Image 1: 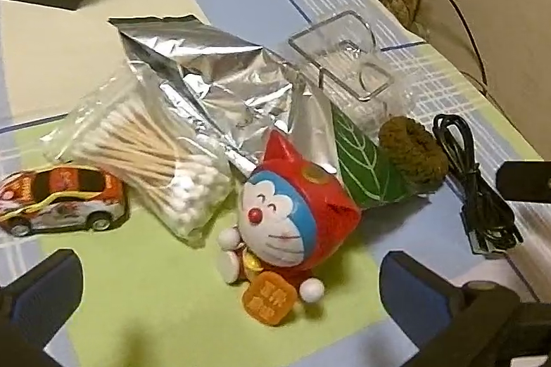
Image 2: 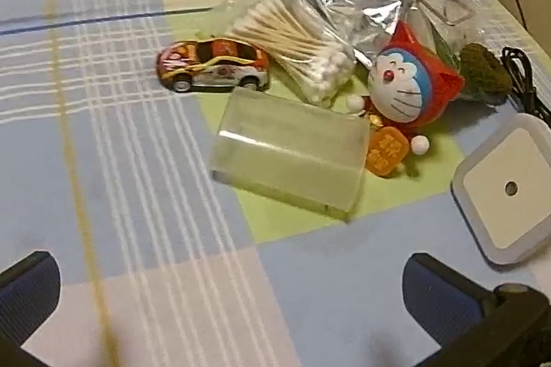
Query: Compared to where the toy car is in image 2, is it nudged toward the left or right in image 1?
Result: left
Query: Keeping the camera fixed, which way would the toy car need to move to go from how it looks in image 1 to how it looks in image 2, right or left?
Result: right
